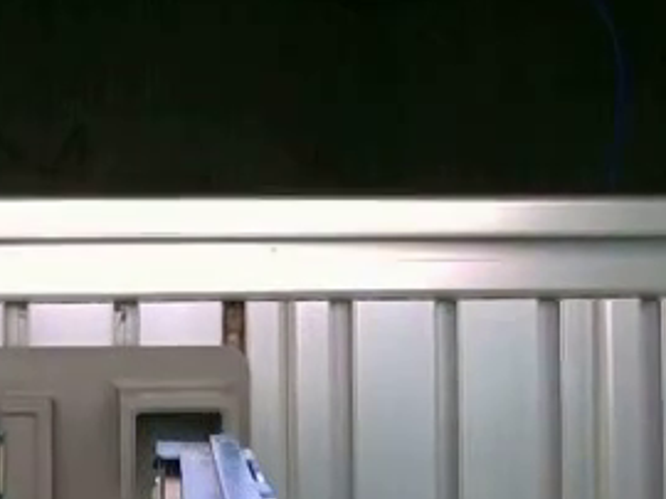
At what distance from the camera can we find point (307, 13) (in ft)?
3.98

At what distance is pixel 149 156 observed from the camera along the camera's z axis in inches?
45.96

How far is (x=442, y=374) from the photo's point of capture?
14.80 inches

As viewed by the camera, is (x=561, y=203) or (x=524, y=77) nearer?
(x=561, y=203)

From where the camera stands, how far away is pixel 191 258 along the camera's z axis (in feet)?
1.18

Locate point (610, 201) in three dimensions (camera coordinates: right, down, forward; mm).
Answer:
(103, -18, 390)

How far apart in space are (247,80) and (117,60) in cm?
16.1

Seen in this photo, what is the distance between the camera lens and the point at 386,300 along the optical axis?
373 mm

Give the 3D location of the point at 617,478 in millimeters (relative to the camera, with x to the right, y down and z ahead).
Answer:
(107, 87, 388)

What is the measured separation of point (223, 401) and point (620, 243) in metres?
0.16

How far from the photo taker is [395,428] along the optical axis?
14.61 inches

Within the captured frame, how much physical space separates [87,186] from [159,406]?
0.87 meters

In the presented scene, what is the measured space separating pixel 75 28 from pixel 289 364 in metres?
0.90

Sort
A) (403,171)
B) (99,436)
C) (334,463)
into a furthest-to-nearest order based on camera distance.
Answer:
(403,171)
(334,463)
(99,436)

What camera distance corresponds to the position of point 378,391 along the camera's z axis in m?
0.37

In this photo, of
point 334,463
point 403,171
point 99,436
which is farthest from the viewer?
point 403,171

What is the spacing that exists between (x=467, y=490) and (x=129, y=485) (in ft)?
0.42

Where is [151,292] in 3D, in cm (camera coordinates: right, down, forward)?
(-6.7, 1.6, 35.4)

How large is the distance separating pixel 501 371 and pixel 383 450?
0.177 feet

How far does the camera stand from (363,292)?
0.37 meters

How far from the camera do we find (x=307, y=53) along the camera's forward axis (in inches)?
47.67
